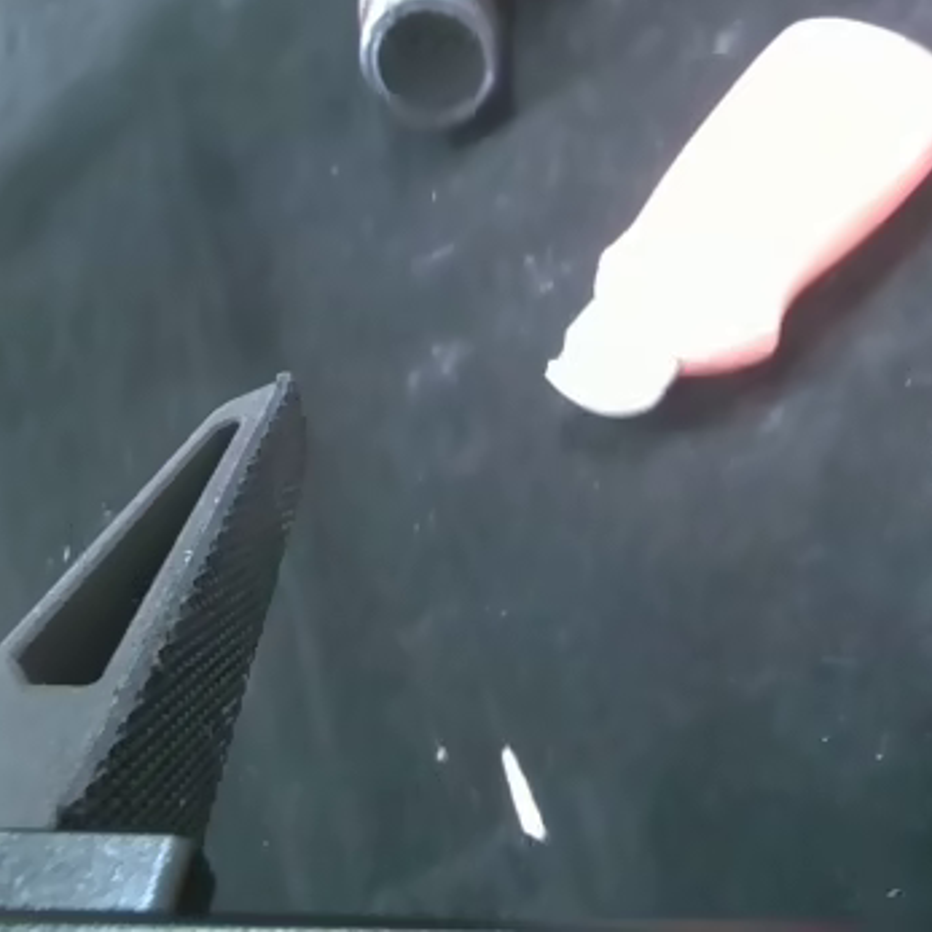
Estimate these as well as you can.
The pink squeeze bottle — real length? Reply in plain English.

12.0 cm.

